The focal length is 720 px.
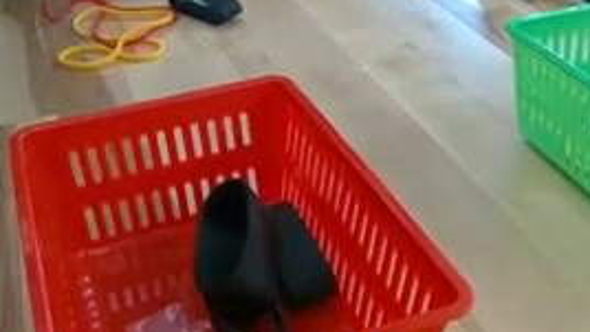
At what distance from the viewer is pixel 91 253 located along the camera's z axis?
11.52 inches

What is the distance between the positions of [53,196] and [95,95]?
6.12 inches

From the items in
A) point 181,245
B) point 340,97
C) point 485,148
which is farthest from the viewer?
point 340,97

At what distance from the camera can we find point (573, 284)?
0.27 metres

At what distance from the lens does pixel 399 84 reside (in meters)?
0.42

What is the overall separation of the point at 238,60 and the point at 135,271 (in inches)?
7.88

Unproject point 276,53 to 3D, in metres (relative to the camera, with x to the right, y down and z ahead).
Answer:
(-0.012, -0.069, 0.461)

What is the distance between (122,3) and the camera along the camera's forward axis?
21.34 inches

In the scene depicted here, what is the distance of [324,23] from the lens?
49.8cm

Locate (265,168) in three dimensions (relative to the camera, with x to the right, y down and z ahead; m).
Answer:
(-0.013, 0.002, 0.311)

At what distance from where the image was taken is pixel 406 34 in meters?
0.48

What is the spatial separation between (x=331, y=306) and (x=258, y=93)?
9.5 centimetres

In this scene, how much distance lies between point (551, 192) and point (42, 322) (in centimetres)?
23.2

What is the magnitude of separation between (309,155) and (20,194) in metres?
0.11

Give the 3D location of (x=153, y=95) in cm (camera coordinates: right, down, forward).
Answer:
(-8.2, -4.0, 42.0)

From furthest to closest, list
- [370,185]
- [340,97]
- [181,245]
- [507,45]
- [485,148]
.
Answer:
[507,45], [340,97], [485,148], [181,245], [370,185]

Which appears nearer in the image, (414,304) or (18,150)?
(414,304)

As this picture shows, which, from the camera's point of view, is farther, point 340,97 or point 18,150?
point 340,97

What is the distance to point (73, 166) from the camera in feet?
0.93

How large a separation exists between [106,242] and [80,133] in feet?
0.16

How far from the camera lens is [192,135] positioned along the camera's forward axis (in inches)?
11.70

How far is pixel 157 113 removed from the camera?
28.9 cm

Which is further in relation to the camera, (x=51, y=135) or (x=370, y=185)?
(x=51, y=135)
